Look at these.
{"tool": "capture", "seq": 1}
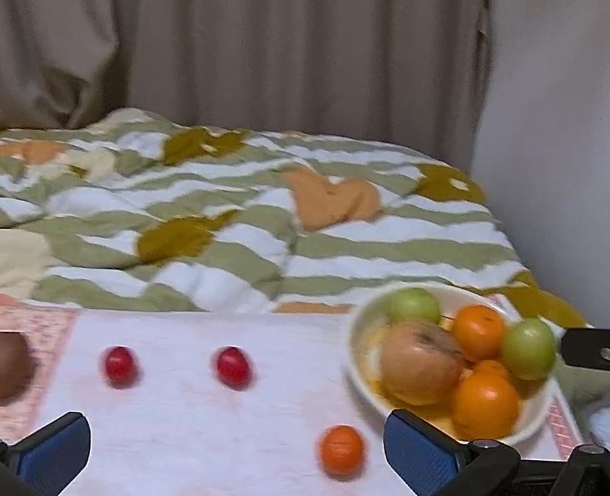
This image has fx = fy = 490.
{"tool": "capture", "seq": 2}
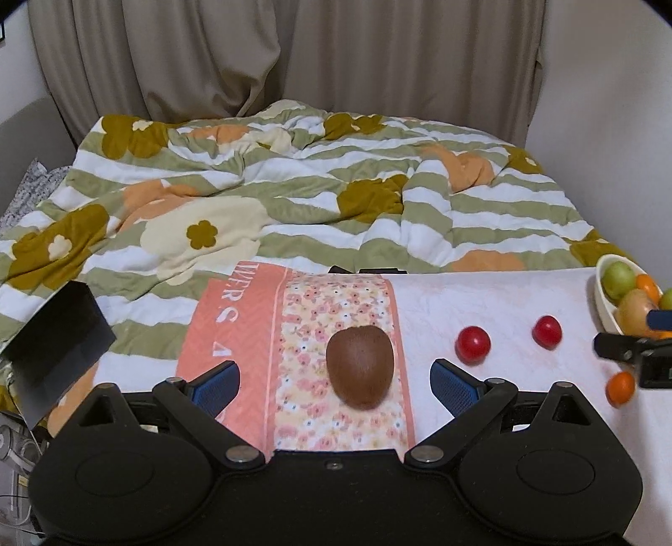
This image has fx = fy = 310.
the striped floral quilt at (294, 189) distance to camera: 71.8 centimeters
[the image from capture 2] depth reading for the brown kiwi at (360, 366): 22.7 centimeters
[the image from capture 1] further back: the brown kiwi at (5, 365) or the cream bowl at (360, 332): The cream bowl
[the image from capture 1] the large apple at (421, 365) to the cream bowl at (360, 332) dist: 9.2 centimeters
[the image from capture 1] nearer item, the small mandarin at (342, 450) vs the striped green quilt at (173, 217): The small mandarin
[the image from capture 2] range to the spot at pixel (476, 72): 103.4 centimeters
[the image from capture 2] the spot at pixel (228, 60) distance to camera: 85.2 centimeters
